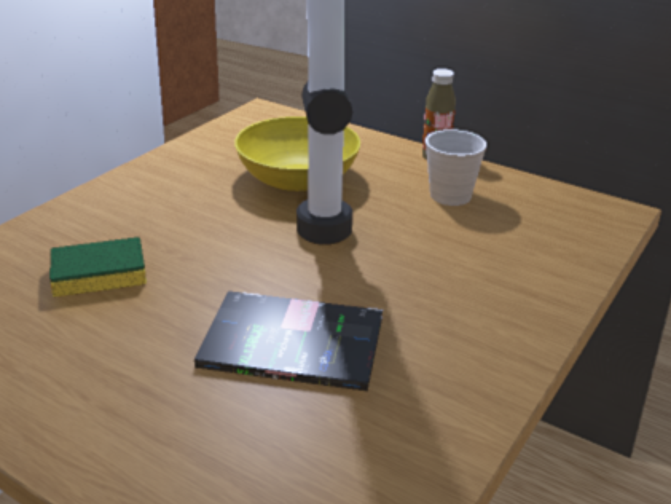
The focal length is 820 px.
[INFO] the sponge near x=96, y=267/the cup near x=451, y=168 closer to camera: sponge
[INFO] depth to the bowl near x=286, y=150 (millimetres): 1271
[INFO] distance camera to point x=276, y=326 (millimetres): 907
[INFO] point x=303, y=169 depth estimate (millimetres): 1120
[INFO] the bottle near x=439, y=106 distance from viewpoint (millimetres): 1233
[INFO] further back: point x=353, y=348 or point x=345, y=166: point x=345, y=166
